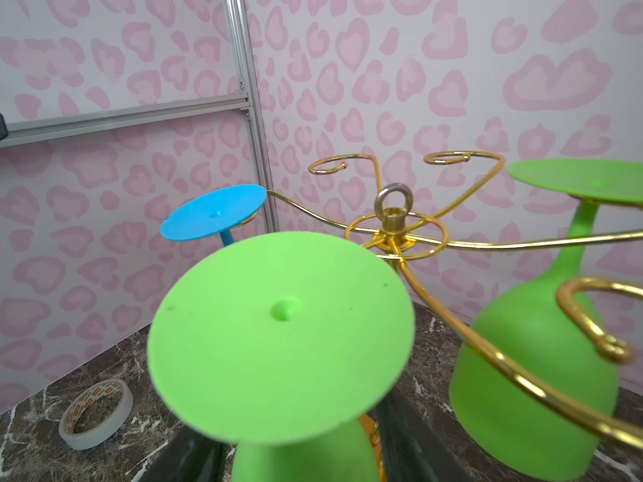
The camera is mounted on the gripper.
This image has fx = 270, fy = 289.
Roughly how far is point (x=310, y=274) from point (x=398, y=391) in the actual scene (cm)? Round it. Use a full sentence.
The 3D distance between point (x=310, y=274) and point (x=398, y=391) comes to 4 cm.
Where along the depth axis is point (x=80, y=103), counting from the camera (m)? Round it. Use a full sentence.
Along the camera's viewing axis, point (x=80, y=103) is 0.46 m out.
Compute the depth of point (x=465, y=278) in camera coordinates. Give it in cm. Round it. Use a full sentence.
In this image, the depth of point (x=465, y=278) is roughly 53 cm.
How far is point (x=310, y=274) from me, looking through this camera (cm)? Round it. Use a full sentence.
Measured from the camera, point (x=310, y=274) is 9 cm away.
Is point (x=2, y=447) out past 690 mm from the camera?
no
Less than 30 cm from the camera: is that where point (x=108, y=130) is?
no
